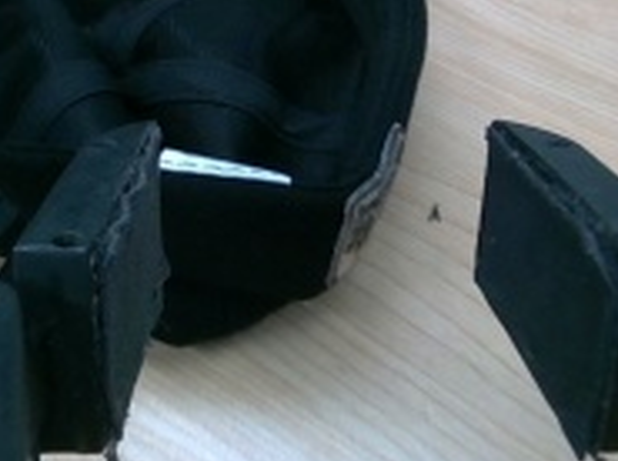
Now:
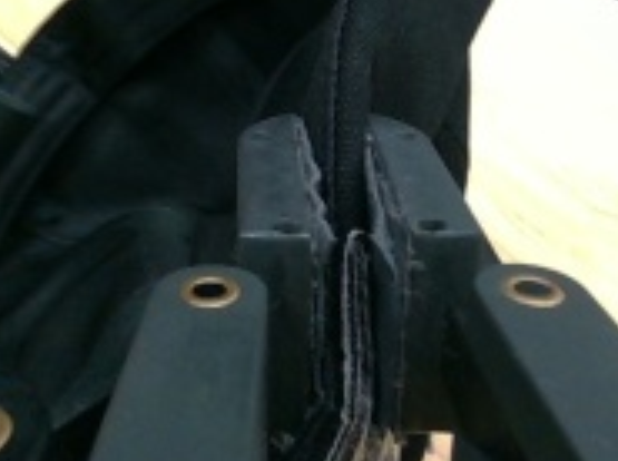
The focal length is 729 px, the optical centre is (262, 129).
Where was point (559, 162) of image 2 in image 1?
out of view
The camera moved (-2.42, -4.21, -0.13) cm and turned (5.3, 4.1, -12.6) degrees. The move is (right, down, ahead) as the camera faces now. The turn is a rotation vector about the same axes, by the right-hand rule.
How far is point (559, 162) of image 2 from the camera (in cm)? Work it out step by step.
Match in image 1: out of view, so can't triangulate
Depth ≈ 33.9 cm
